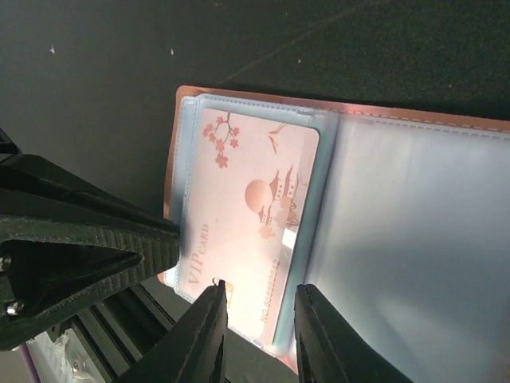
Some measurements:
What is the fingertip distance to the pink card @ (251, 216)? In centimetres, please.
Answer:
That's about 3.5 centimetres.
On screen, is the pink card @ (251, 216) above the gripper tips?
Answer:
Yes.
